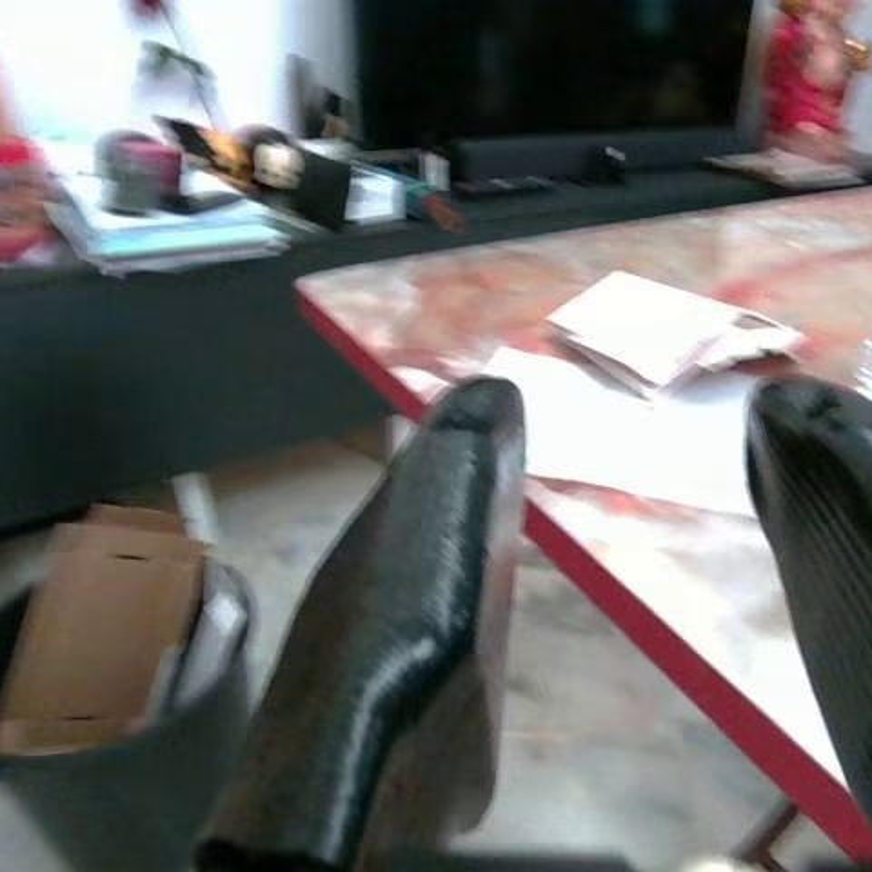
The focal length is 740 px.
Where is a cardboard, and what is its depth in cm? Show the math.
Position in the image: (108, 625)
Edge pixels: (25, 615), (175, 665)
Apparent size = sqrt((175 - 25)**2 + (665 - 615)**2) = 158 px
True size ~ 17.0 cm
Distance from the camera = focal length * true size / apparent size = 740 * 17.0 / 158 = 79.6 cm
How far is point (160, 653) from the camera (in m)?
0.863
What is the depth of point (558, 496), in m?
0.262
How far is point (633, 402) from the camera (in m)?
0.318
